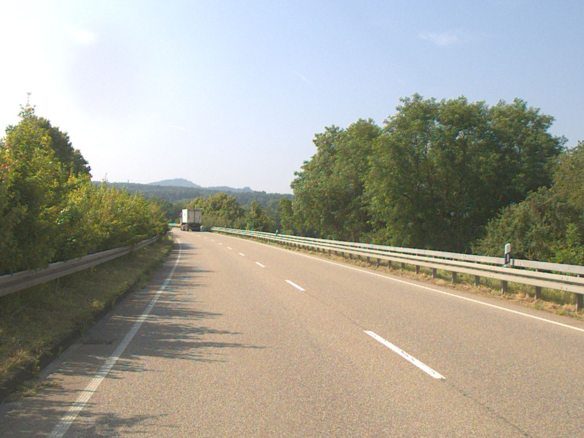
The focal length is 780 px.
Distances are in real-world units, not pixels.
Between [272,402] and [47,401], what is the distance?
2.03 m

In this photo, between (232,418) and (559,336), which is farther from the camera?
(559,336)

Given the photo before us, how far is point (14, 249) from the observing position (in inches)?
406

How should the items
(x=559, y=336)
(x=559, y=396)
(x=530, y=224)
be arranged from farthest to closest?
(x=530, y=224), (x=559, y=336), (x=559, y=396)

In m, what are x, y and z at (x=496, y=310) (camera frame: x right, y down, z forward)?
(4.09, 1.76, 15.97)

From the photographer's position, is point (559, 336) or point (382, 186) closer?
point (559, 336)

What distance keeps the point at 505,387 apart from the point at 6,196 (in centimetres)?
653

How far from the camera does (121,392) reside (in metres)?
7.32

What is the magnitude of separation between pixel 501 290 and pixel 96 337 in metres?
12.9

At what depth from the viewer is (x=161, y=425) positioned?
611 cm

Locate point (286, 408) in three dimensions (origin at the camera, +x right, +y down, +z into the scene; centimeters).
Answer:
(-5, 158, 679)

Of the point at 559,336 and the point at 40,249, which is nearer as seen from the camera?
the point at 40,249

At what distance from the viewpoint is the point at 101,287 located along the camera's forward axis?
652 inches

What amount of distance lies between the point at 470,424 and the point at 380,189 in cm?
6637

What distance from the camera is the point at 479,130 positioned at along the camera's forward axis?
7397 cm

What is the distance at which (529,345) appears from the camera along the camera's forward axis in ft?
36.7

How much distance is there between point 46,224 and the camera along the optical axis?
1114 cm

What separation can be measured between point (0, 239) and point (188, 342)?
9.42 feet

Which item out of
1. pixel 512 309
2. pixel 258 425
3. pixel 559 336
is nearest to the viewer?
pixel 258 425

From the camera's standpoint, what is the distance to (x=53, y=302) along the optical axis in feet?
41.8

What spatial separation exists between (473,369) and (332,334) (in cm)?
302

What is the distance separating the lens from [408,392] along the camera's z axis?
7.61m

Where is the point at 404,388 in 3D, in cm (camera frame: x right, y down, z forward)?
(111, 161, 783)
